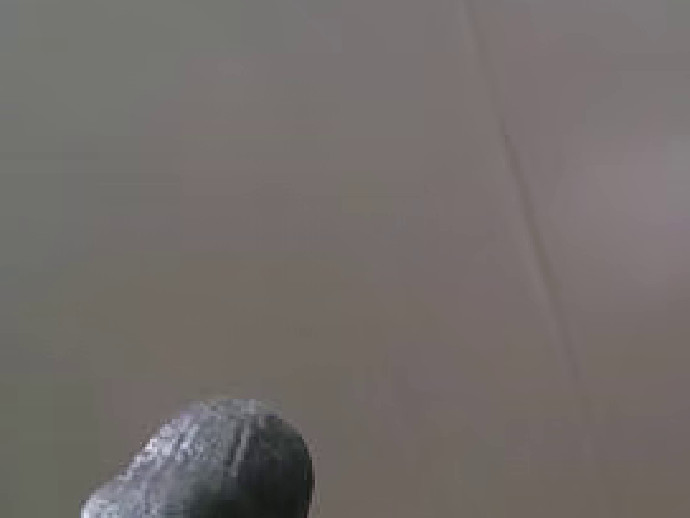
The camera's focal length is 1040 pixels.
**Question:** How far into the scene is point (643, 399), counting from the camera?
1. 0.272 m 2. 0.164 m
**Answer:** 1

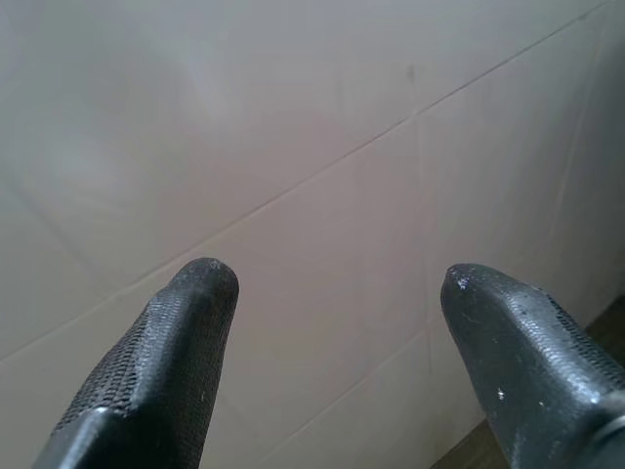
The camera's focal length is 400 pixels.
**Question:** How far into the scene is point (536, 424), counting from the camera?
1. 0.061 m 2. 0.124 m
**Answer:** 1

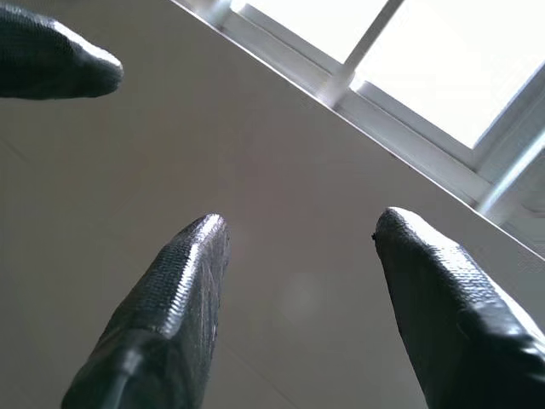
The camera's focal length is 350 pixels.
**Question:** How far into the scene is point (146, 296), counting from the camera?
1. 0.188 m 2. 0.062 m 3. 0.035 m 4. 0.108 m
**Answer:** 2

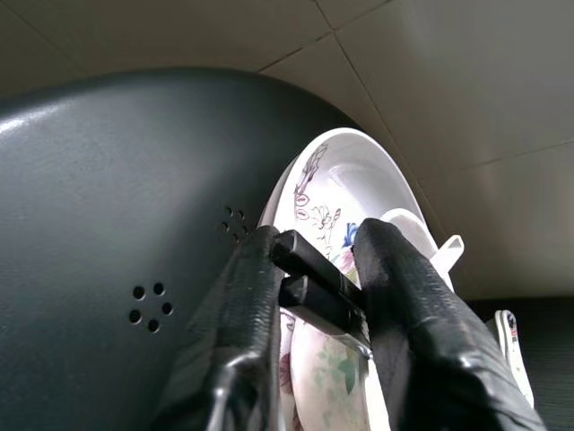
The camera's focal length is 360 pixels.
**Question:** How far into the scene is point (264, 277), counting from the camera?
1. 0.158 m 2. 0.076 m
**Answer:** 2

